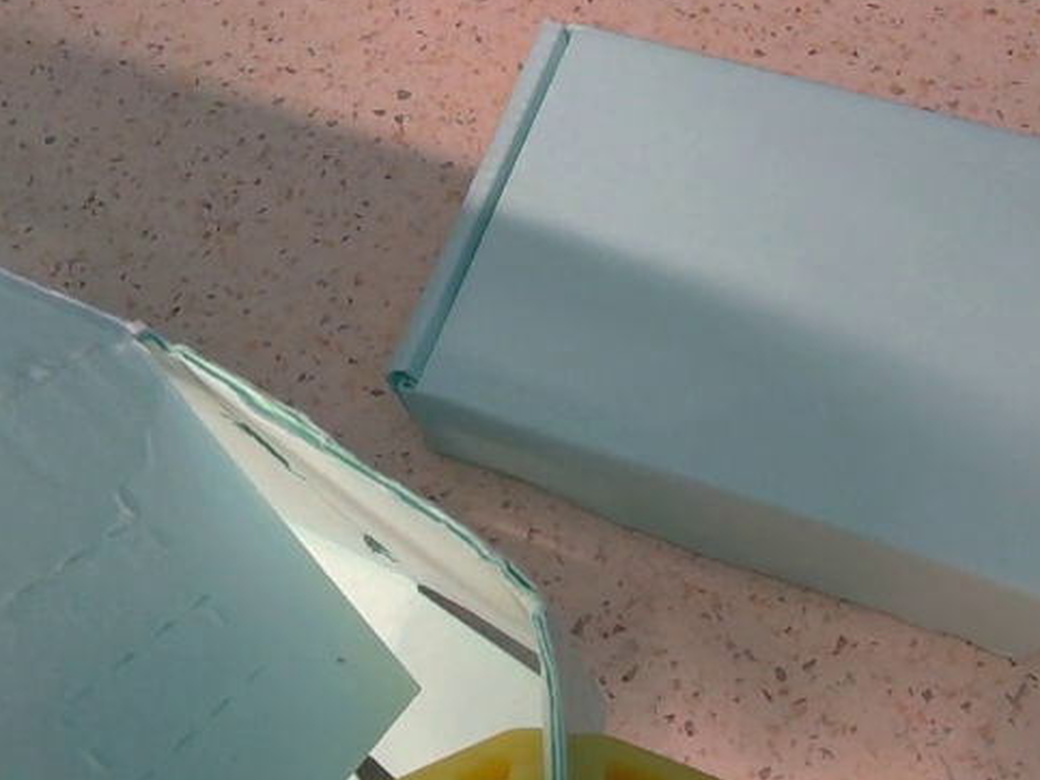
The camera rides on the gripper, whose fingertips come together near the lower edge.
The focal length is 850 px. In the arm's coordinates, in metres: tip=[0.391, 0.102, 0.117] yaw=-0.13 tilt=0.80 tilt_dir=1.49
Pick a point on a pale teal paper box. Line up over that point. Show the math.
Pale teal paper box: at (840, 341)
Spot straight below the gripper: (581, 767)
Offset right in the image ≈ 0.056 m
Offset up in the image ≈ 0.084 m
Image right, in the arm's axes = (cos(yaw), sin(yaw)) = (cos(-0.13), sin(-0.13)) = (0.992, -0.130)
Image up, in the arm's axes = (-sin(yaw), cos(yaw)) = (0.130, 0.992)
Move = offset right × image right + offset up × image up = 0.056 × (0.992, -0.130) + 0.084 × (0.130, 0.992) = (0.066, 0.076) m
Target = tip + move = (0.391, 0.102) + (0.066, 0.076) = (0.457, 0.178) m
Distance to move = √(0.066² + 0.076²) = 0.101 m
Lined up already (within 0.02 m)? 0.101 ≥ 0.02, so no
